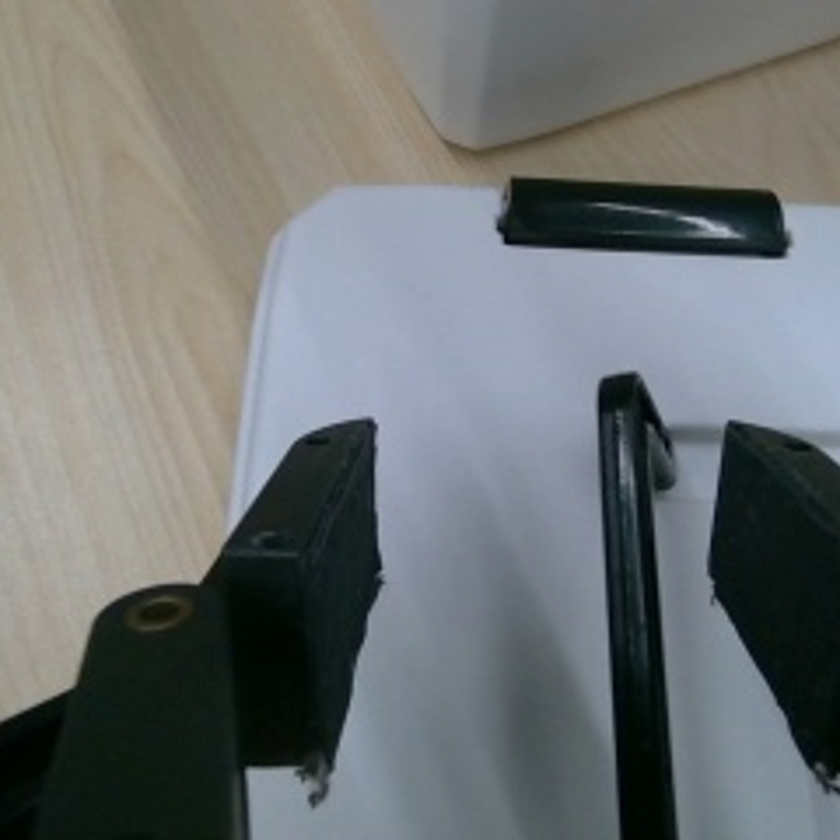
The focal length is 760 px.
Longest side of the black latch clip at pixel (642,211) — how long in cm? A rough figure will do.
7

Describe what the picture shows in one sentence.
Two black gripper fingers are positioned on either side of a black handle on a white box-like object, which sits on a light wood surface near another pale object.

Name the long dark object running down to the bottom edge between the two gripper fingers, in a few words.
a black handle

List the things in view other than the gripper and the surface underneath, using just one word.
boxes

